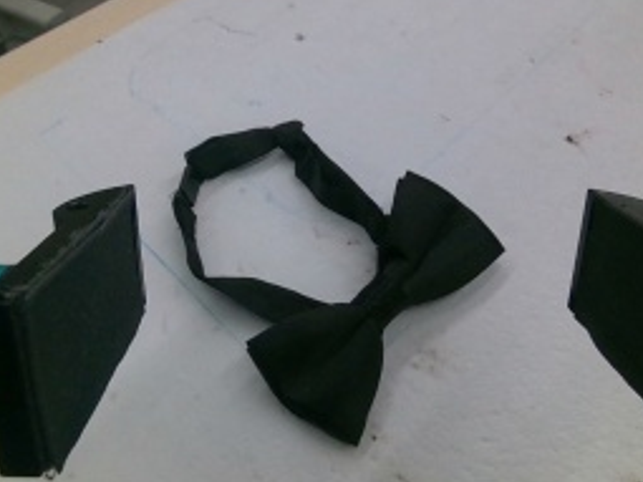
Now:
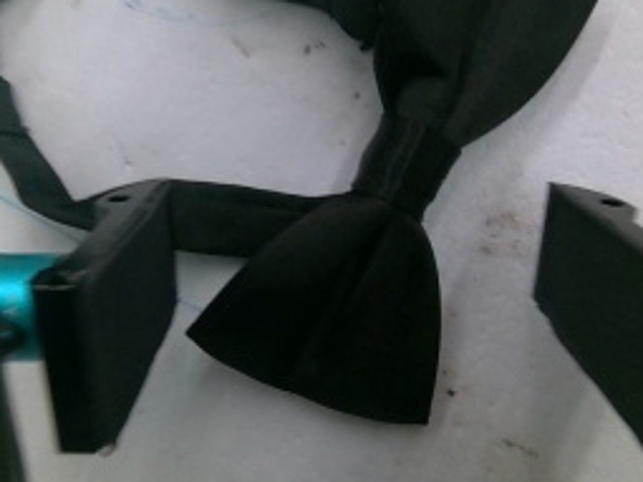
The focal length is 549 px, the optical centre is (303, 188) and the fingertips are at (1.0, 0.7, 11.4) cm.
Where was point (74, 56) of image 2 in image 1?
[232, 214]
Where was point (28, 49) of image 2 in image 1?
[212, 205]
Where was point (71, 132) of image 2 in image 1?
[217, 247]
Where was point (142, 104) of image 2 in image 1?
[257, 245]
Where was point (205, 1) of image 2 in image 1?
[305, 207]
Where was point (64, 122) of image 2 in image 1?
[215, 241]
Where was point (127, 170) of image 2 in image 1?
[237, 273]
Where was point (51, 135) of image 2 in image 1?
[206, 245]
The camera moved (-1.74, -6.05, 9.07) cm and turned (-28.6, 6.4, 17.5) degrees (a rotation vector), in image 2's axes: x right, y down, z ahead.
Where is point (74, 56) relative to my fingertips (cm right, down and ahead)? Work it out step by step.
Match in image 1: (232, 214)
Lens distortion: small
With the camera's turn undone = (232, 214) rotated by (28.6, -6.4, -17.5) degrees = (125, -42)
Disparity in y = -42 - 56 = -98 px
Pixels from centre = -42 - 188 = -230 px
Depth = (focal length * move down - pixels from centre * move ahead) / disparity = (549 * (-6.05) - (-230) * 9.07) / (-98) = (-3321.45 - (-2086.1)) / (-98) = -1235.35 / (-98) = 12.6 cm
Right of the camera = (x - centre x) * depth / focal length = (74 - 303) * 12.6 / 549 = -5.3 cm
Down from the camera = (y - centre y) * depth / focal length = (56 - 188) * 12.6 / 549 = -3.0 cm
From the fingertips = (right, down, depth) - fingertips = (-5.3, -3.0, 12.6) - (1.0, 0.7, 11.4) = (-6.3, -3.7, 1.2) cm
Would closing now pinch that exact spot? no
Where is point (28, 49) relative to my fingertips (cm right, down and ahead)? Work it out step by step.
Match in image 1: (212, 205)
Lens distortion: small
With the camera's turn undone = (212, 205) rotated by (28.6, -6.4, -17.5) degrees = (99, -46)
Disparity in y = -46 - 49 = -95 px
Pixels from centre = -46 - 188 = -234 px
Depth = (focal length * move down - pixels from centre * move ahead) / disparity = (549 * (-6.05) - (-234) * 9.07) / (-95) = (-3321.45 - (-2122.38)) / (-95) = -1199.07 / (-95) = 12.6 cm
Right of the camera = (x - centre x) * depth / focal length = (28 - 303) * 12.6 / 549 = -6.3 cm
Down from the camera = (y - centre y) * depth / focal length = (49 - 188) * 12.6 / 549 = -3.2 cm
From the fingertips = (right, down, depth) - fingertips = (-6.3, -3.2, 12.6) - (1.0, 0.7, 11.4) = (-7.3, -3.9, 1.2) cm
Would closing now pinch that exact spot? no
